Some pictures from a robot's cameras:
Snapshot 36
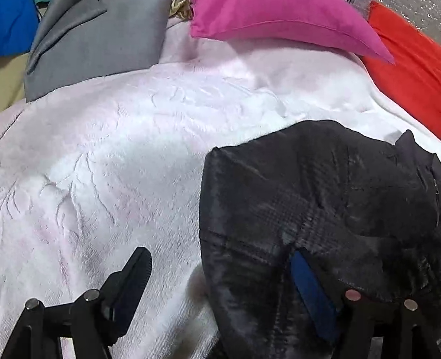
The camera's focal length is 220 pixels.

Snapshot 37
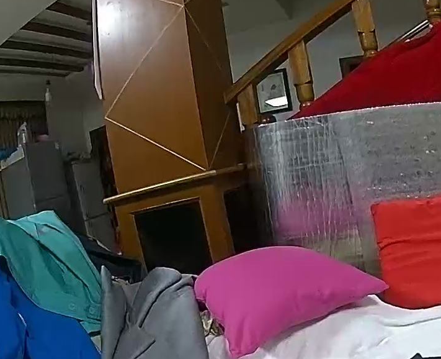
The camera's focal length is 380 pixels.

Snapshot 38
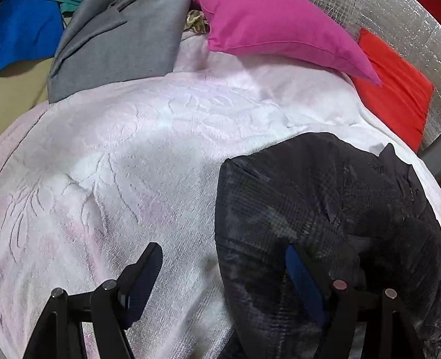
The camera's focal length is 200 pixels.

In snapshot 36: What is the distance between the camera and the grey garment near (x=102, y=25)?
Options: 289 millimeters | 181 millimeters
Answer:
289 millimeters
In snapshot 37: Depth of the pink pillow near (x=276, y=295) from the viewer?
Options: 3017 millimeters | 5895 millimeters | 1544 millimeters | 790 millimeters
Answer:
790 millimeters
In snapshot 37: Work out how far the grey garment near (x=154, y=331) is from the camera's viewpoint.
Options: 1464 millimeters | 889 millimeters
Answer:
889 millimeters
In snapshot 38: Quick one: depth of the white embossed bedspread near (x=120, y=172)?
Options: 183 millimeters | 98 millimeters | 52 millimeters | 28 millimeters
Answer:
183 millimeters
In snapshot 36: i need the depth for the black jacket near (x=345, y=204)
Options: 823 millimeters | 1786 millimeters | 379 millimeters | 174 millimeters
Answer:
174 millimeters
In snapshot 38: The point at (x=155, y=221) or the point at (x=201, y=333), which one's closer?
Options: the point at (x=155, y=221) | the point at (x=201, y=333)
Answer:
the point at (x=201, y=333)
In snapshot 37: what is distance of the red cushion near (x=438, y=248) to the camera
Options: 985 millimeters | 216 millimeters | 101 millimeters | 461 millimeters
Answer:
985 millimeters
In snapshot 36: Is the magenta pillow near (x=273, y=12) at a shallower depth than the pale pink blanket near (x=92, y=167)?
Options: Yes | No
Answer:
No
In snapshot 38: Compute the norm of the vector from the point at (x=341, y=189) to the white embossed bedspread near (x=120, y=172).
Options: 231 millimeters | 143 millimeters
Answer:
231 millimeters
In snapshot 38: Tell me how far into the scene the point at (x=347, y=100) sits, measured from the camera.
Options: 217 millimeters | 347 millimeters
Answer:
347 millimeters
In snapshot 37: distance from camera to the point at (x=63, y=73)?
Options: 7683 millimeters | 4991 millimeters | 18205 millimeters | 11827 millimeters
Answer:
4991 millimeters
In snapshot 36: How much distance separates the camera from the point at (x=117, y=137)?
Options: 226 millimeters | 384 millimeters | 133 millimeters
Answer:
226 millimeters
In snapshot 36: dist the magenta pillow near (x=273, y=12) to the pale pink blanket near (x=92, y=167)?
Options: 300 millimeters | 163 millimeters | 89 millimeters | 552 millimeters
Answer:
300 millimeters
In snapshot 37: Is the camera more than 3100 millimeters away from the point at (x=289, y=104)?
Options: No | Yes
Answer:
Yes
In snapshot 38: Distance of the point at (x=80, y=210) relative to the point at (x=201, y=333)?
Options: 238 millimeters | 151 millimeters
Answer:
151 millimeters
